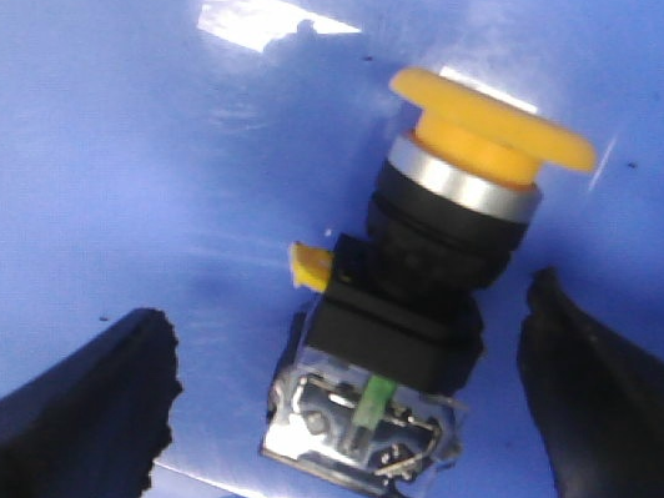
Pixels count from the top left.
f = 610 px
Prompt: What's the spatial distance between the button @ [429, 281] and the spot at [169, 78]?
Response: 71 millimeters.

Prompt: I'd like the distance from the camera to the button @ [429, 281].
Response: 112 millimeters.

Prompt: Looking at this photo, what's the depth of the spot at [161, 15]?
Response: 129 millimeters.

